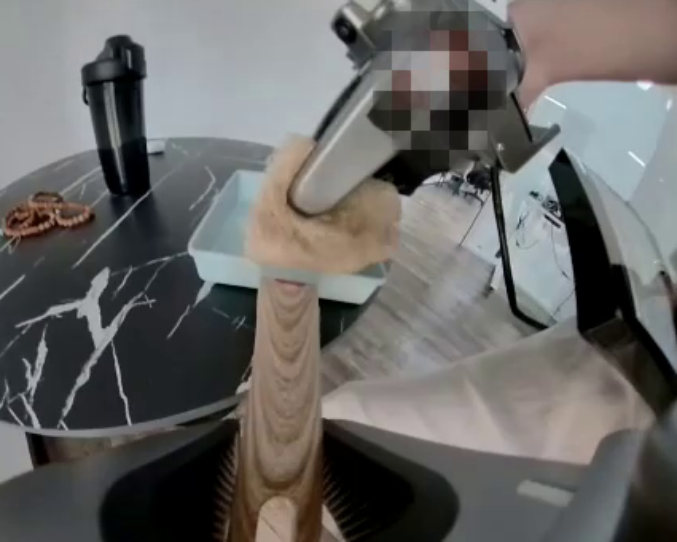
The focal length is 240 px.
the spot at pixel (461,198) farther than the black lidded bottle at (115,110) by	405 cm
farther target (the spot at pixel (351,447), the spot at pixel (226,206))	The spot at pixel (226,206)
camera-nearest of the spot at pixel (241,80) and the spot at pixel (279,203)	The spot at pixel (279,203)
